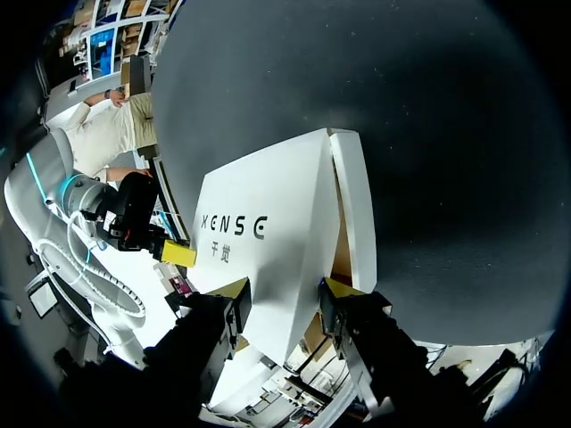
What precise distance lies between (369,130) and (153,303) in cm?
369.7

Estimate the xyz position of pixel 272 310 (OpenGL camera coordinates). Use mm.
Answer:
(-10, -63, -112)

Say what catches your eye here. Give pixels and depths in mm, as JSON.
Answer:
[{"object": "lid", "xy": [267, 232], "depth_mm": 127}]

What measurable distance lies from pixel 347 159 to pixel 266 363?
5434 millimetres

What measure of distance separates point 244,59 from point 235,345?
0.260 meters

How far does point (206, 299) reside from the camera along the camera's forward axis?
0.260 feet

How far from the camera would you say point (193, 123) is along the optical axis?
0.293 m

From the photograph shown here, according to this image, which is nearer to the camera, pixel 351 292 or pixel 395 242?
pixel 351 292

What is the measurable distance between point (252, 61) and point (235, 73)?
0.112 ft

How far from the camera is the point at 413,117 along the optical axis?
9.0 centimetres

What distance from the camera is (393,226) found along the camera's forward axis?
0.432ft

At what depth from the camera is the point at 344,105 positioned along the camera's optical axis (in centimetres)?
12.0

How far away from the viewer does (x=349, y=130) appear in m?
0.117

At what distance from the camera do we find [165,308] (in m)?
2.516

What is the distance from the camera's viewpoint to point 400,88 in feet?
0.286

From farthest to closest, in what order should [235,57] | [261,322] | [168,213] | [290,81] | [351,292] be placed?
1. [168,213]
2. [235,57]
3. [290,81]
4. [261,322]
5. [351,292]

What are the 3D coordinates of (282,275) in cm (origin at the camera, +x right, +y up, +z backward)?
(-0.3, -3.7, -11.2)

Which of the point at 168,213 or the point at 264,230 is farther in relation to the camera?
the point at 168,213
